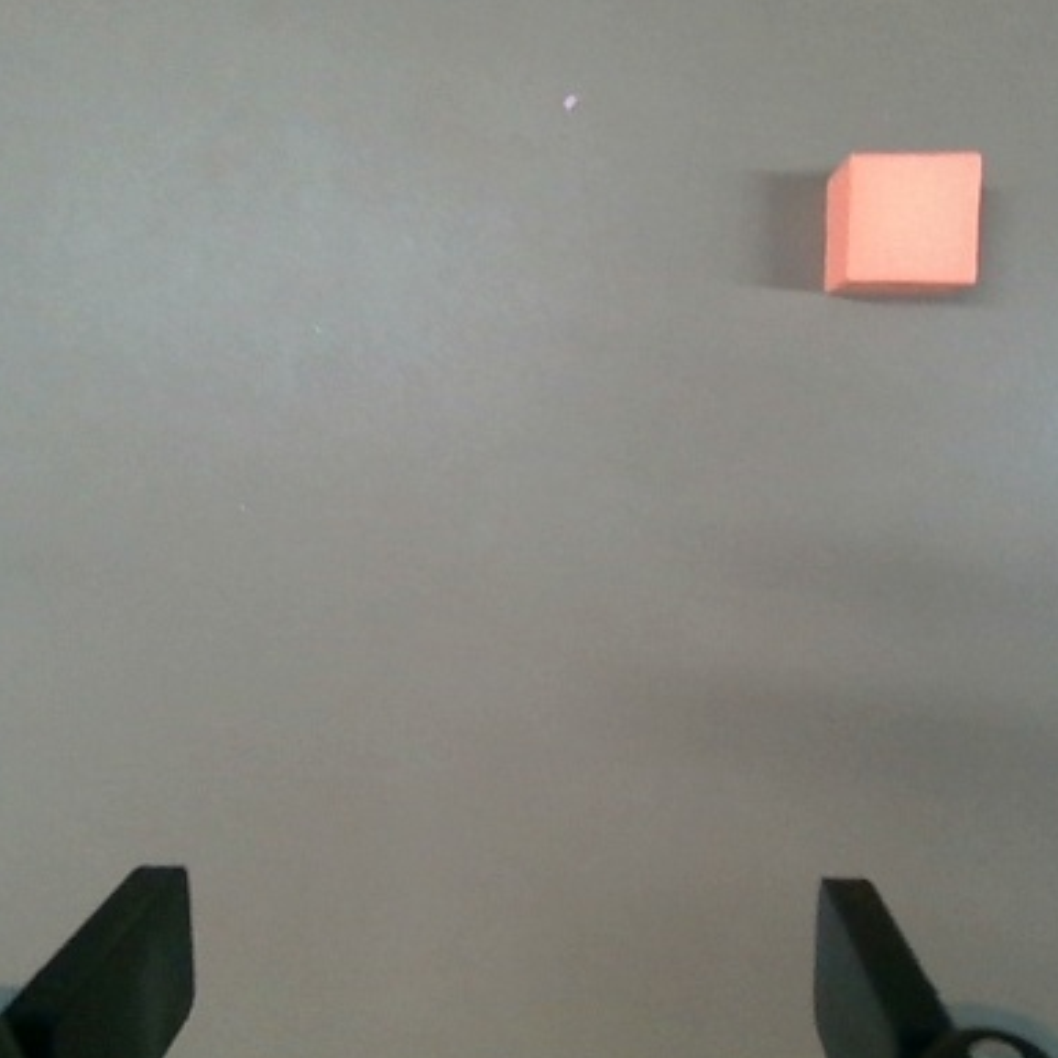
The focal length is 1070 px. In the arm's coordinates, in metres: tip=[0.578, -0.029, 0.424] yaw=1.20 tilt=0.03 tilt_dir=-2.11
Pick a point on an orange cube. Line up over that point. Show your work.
Orange cube: at (902, 210)
Where the gripper would land: (580, 580)
Error right in the image ≈ 0.157 m
Error up in the image ≈ 0.184 m
Image right, in the arm's axes = (cos(yaw), sin(yaw)) = (cos(1.20), sin(1.20)) = (0.362, 0.932)
Image up, in the arm's axes = (-sin(yaw), cos(yaw)) = (-0.932, 0.362)
Move = error right · image right + error up · image up = 0.157 · (0.362, 0.932) + 0.184 · (-0.932, 0.362) = (-0.115, 0.213) m
Target = tip + move = (0.578, -0.029) + (-0.115, 0.213) = (0.463, 0.184) m
Distance to move = √((-0.115)² + 0.213²) = 0.242 m
Lined up already (within 0.02 m)? 0.242 ≥ 0.02, so no
